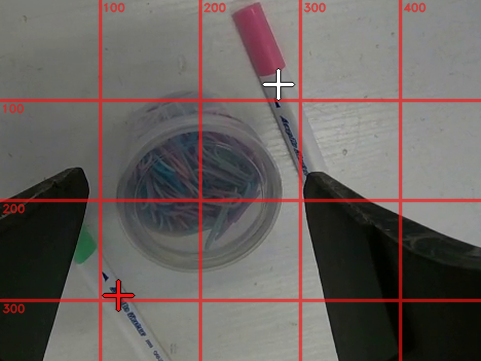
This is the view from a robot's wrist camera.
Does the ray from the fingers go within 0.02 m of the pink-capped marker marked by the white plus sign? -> Nope.
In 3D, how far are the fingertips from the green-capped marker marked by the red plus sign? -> 0.091 m.
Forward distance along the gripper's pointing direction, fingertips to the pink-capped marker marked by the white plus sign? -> 0.049 m.
